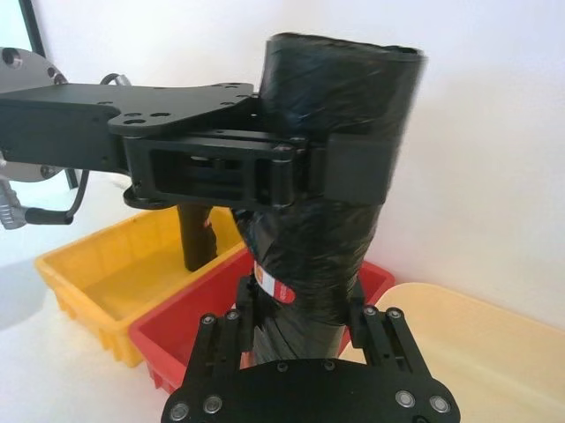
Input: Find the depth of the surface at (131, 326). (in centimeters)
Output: About 32.9 cm.
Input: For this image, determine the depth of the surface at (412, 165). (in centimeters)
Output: About 36.7 cm.
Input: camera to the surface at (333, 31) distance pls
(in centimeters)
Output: About 36.4 cm.
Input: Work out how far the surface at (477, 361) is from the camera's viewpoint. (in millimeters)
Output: About 382 mm.
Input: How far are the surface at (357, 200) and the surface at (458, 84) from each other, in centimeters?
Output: About 26.7 cm.
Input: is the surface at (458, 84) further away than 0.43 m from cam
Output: No.
